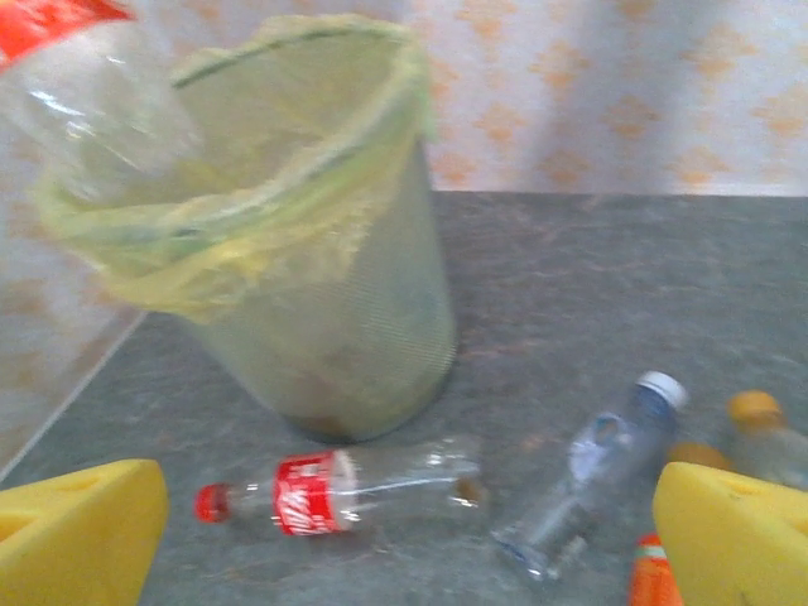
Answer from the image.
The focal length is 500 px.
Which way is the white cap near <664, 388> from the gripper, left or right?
right
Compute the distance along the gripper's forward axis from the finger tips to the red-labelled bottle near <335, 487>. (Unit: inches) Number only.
7.9
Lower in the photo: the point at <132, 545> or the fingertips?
the point at <132, 545>
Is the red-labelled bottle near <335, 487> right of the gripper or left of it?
left
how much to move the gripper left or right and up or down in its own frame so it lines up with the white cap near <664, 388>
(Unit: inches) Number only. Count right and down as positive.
(7.6, 5.9)
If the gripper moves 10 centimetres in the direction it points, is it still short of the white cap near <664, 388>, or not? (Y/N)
Y
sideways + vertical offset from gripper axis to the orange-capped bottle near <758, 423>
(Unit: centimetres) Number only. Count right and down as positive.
(24.0, 15.2)
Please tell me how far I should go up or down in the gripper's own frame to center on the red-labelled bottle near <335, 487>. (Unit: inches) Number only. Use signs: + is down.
8.5
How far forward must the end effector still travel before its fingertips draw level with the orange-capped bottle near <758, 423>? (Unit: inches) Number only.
7.7
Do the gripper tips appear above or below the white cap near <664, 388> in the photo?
below
